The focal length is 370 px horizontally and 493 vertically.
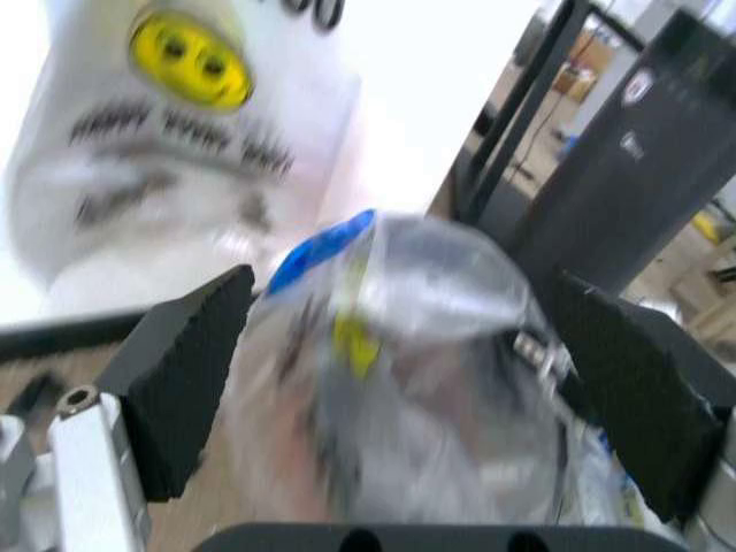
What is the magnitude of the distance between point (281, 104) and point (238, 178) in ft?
0.29

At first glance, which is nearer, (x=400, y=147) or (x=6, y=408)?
(x=6, y=408)

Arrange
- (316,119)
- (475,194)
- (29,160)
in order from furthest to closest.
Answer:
(475,194), (316,119), (29,160)

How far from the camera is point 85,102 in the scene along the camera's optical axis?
12.26 inches

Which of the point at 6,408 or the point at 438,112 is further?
the point at 438,112

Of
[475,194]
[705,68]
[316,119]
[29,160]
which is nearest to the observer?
[29,160]

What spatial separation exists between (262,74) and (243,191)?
0.11 m

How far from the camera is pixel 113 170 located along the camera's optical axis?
366mm

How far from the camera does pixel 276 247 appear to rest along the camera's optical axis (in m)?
0.49

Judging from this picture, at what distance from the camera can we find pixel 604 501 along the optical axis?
0.65 metres

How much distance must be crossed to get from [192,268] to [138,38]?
10.57 inches

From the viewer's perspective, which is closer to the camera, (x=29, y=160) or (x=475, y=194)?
(x=29, y=160)

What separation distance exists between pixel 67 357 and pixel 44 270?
0.719 ft

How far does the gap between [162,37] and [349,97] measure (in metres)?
0.18

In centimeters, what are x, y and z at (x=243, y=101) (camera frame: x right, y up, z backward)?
(-13.0, 13.6, -38.6)

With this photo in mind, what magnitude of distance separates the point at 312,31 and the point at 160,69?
0.15 m

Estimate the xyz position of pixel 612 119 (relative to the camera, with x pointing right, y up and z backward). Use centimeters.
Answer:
(42.6, 20.7, -65.0)

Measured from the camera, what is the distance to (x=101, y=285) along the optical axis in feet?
1.58

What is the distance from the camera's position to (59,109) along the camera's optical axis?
288 mm

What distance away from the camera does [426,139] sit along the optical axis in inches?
25.83

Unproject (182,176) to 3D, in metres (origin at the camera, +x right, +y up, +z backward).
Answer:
(-0.211, 0.085, -0.419)

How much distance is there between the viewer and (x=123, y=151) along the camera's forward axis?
0.37 metres

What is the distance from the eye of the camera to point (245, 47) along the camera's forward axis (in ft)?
1.18
